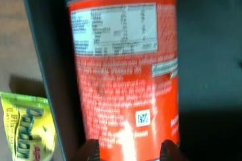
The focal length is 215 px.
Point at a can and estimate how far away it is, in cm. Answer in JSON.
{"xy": [123, 68], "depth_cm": 10.9}
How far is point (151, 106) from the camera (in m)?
0.114
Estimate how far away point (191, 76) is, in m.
0.184
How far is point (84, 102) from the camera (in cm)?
12.6
